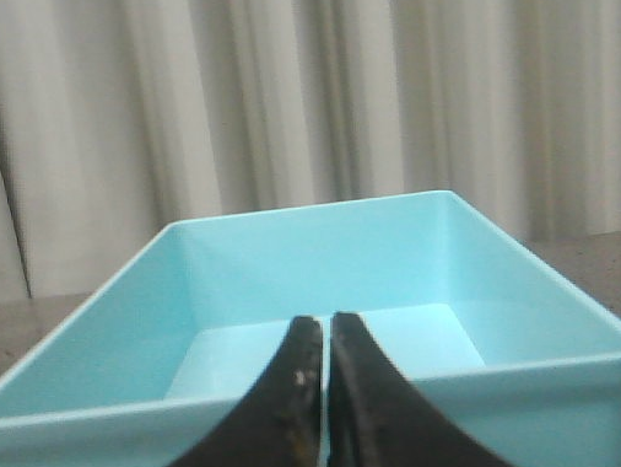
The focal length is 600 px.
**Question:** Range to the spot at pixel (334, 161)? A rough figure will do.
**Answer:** 68 centimetres

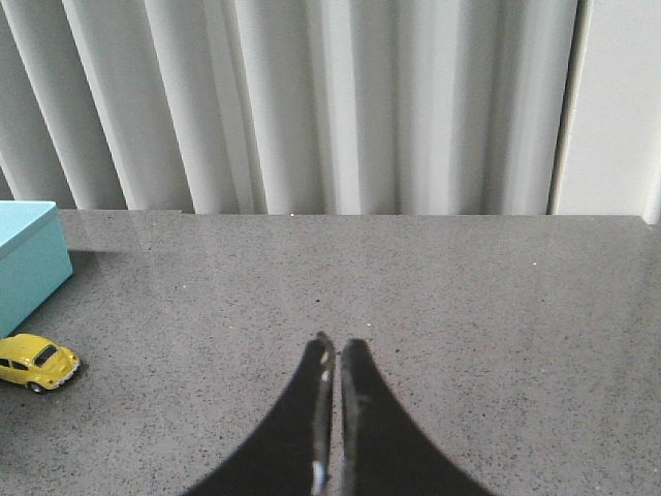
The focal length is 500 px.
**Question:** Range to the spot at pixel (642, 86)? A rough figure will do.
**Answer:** 60 centimetres

